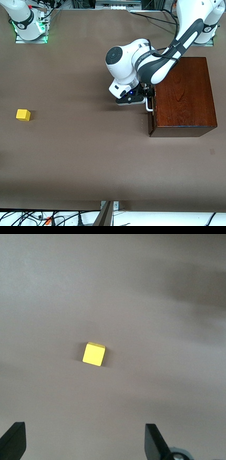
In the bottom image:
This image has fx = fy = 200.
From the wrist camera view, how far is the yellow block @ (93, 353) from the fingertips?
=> 37.6 centimeters
